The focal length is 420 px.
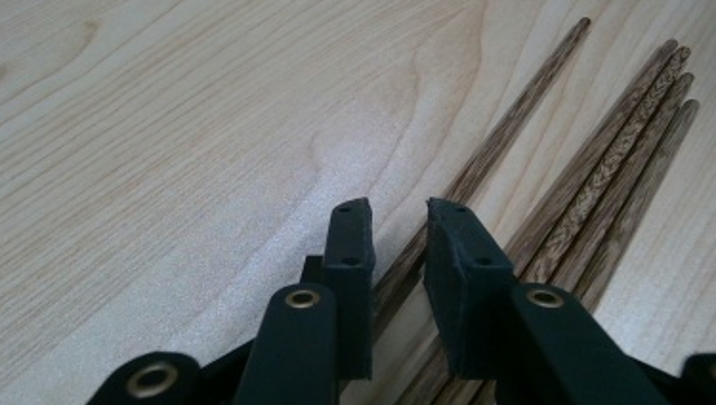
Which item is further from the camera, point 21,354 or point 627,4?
point 627,4

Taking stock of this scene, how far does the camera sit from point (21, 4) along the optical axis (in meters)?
0.154

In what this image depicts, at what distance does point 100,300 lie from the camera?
10.2 centimetres

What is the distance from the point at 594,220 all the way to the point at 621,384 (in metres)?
0.077

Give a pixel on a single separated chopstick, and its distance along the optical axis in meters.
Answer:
(487, 155), 0.132 meters

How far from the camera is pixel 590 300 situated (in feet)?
0.343

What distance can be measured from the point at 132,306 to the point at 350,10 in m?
0.130

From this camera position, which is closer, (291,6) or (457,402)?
(457,402)

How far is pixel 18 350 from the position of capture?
0.313 feet

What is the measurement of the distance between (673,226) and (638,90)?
0.051 meters

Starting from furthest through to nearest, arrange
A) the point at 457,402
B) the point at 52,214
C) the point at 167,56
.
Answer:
the point at 167,56 > the point at 52,214 > the point at 457,402

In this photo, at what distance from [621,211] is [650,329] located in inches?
1.33

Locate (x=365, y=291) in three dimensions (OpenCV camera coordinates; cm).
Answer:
(0.1, 1.6, 7.2)

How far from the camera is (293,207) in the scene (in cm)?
11.9

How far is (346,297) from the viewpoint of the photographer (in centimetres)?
7.2

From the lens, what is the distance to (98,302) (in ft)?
0.335

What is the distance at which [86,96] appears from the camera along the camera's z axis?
0.440 feet

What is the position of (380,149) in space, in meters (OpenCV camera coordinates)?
(0.007, -0.016, 0.131)
